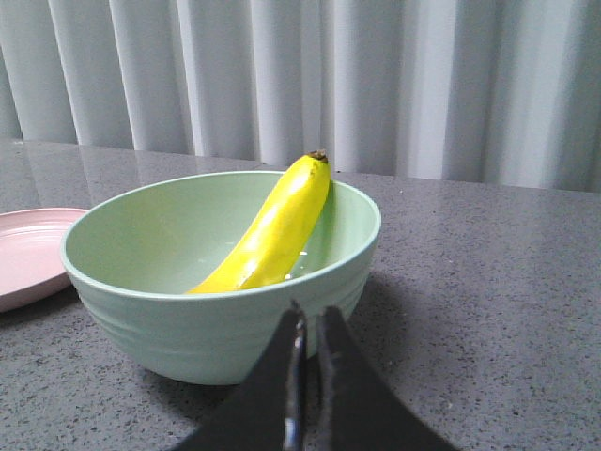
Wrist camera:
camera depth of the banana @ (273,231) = 33.3 cm.
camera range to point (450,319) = 34.5 cm.
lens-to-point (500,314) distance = 35.1 cm.
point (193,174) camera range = 72.1 cm.
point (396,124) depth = 68.8 cm.
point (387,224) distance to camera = 51.7 cm.
